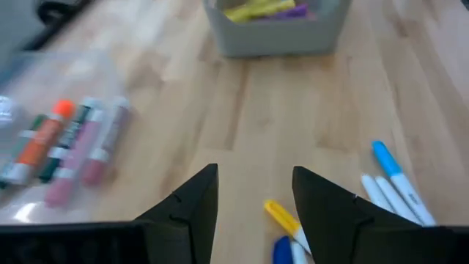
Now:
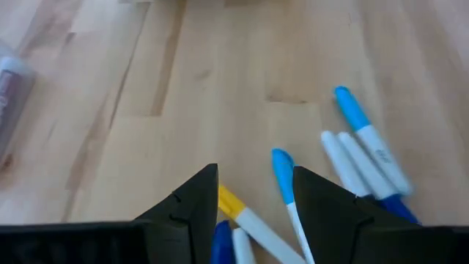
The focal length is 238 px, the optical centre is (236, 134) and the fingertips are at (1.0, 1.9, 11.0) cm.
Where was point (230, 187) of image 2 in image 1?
[287, 210]
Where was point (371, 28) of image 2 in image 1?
[402, 96]
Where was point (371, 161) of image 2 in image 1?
[404, 202]
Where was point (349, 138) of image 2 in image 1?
[384, 182]
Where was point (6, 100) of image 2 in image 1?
[118, 128]
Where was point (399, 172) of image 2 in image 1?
[427, 212]
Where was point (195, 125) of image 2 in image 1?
[259, 160]
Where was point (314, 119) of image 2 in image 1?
[355, 165]
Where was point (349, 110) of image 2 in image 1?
[384, 159]
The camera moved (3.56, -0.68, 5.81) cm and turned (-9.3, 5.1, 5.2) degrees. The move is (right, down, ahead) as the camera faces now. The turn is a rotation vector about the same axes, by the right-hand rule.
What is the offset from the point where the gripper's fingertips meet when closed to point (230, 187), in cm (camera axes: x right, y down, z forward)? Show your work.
In image 1: (287, 210)
Lens distortion: small
Corrected for the turn = (287, 210) rotated by (9.3, -5.1, -5.2) degrees = (268, 165)
Parallax in x = 268 - 230 = 38 px
Pixels from centre = 268 - 236 = 32 px
Depth = (focal length * move right - pixels from centre * move ahead) / parallax = (238 * 3.56 - 32 * 5.81) / 38 = (847.28 - 185.92) / 38 = 661.36 / 38 = 17.4 cm
Right of the camera = (x - centre x) * depth / focal length = (230 - 236) * 17.4 / 238 = -0.4 cm
Down from the camera = (y - centre y) * depth / focal length = (187 - 134) * 17.4 / 238 = 3.9 cm
Offset = (right, down, depth) - fingertips = (-0.4, 3.9, 17.4) - (1.0, 1.9, 11.0) = (-1.4, 2.0, 6.4) cm
If I closed now, would that point be between the fingertips? no
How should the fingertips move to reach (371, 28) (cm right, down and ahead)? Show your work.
In image 1: (402, 96)
Lens distortion: small, but there's too little parallax to triangulate reliably
Depth: about 22.1 cm
Right of the camera: about 12.7 cm
Down from the camera: about -10.0 cm
Offset = (right, down, depth) - fingertips = (12.7, -10.0, 22.1) - (1.0, 1.9, 11.0) = (11.7, -11.9, 11.1) cm
If I closed now, would that point be between the fingertips? no
